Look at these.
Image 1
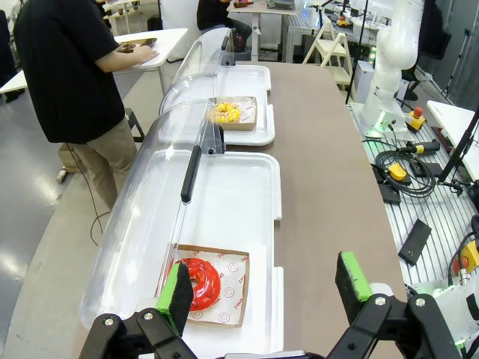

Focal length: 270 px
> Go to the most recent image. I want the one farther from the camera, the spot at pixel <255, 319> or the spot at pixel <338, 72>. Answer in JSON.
{"value": "spot at pixel <338, 72>"}
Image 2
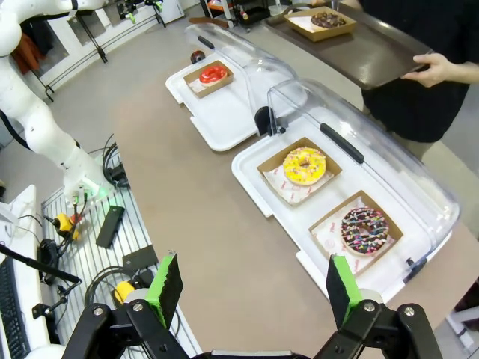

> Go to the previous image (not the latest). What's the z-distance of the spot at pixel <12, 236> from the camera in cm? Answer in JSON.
{"value_cm": 145.0}
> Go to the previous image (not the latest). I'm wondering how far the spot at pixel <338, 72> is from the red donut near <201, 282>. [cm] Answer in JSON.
{"value_cm": 208.7}
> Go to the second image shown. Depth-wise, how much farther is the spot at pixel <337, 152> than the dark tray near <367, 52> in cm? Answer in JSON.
{"value_cm": 12.8}
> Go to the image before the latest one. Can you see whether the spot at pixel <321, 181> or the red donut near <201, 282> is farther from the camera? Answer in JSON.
{"value": "spot at pixel <321, 181>"}
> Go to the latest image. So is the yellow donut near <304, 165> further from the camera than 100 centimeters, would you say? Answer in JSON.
{"value": false}
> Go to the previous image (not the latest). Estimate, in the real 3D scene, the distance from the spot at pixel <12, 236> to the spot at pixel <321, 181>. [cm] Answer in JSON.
{"value_cm": 206.5}
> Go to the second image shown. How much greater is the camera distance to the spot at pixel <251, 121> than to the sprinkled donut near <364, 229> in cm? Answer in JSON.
{"value_cm": 26.1}
